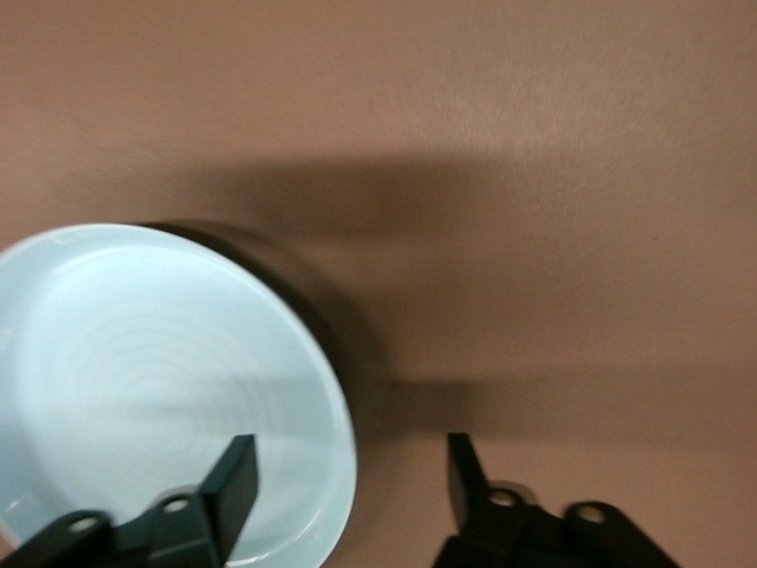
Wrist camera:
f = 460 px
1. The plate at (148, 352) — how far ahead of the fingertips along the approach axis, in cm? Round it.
Counting only the direction the gripper points, the plate at (148, 352) is ahead of the jaw tips by 1 centimeter.
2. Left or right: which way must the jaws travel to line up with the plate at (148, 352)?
In this image, the plate at (148, 352) sits on the gripper's left.
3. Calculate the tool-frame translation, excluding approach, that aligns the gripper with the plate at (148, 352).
Aligning the claw with the plate at (148, 352) in the tool frame takes 7.6 cm to the left and 3.4 cm up.
